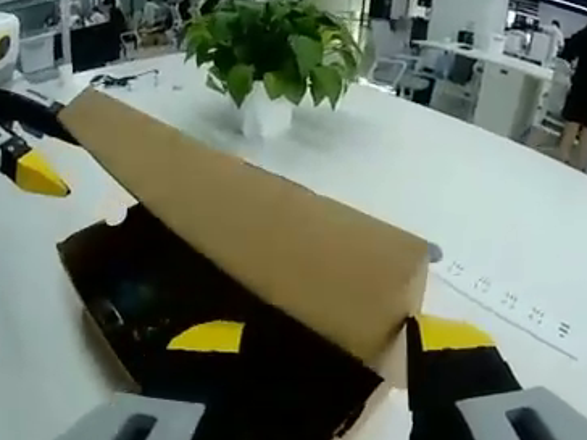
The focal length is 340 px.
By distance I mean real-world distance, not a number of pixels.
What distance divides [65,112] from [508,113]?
311.2 centimetres

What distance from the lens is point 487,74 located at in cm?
241.8

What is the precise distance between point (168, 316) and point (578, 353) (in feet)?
1.433

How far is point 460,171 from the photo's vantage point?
2.009 feet

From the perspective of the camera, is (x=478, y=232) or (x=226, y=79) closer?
(x=478, y=232)

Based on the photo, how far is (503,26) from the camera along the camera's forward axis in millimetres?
4153

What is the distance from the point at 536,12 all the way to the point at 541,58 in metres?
1.752

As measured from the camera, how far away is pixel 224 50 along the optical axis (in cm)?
57.2

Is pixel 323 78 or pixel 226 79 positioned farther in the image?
pixel 323 78

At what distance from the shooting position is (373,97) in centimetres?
100.8

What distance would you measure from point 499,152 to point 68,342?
2.933 ft

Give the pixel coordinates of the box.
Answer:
[276, 232]

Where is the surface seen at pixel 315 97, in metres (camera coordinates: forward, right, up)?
(0.655, 0.042, 0.247)

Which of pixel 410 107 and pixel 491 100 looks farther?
pixel 491 100

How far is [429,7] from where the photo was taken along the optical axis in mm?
4450

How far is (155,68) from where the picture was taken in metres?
1.284

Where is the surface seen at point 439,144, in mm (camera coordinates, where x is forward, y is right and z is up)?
(721, 338, 170)

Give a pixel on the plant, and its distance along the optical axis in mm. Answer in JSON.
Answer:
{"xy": [268, 55], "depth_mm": 560}

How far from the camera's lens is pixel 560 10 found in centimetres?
384.5
